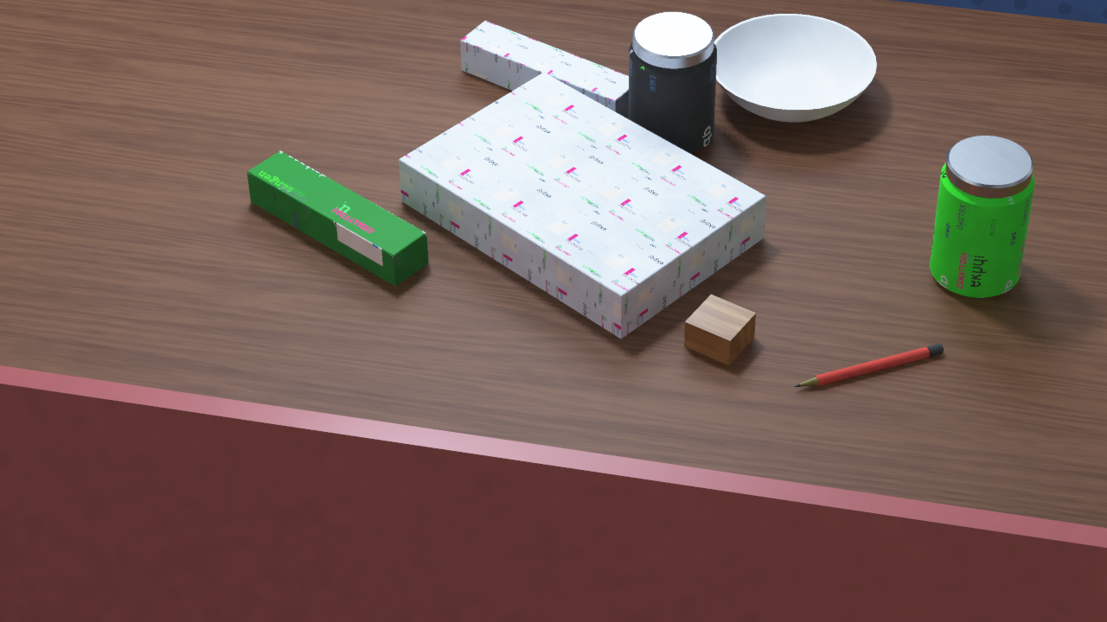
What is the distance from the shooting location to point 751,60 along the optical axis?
91.47 inches

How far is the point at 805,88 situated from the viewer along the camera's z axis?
90.65 inches

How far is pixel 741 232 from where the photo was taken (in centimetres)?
209.6

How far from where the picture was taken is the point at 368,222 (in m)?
2.098

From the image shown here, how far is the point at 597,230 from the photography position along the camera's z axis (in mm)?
2063

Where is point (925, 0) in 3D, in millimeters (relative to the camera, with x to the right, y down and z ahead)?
(428, -357, 2642)

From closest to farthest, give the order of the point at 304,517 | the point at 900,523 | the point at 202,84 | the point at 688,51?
the point at 900,523, the point at 304,517, the point at 688,51, the point at 202,84

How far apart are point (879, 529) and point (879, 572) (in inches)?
1.81

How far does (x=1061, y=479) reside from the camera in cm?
189.2

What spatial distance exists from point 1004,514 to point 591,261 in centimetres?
48.2

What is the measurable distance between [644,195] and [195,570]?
530 mm

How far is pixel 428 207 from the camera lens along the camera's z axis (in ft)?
7.056

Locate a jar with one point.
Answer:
[674, 79]

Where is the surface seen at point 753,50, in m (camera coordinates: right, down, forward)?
(0.202, -0.264, 2.326)

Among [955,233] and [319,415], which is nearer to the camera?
[319,415]

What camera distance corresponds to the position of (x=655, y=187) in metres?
2.109

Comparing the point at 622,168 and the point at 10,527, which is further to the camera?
the point at 622,168

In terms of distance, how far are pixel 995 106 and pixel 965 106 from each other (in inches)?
1.14
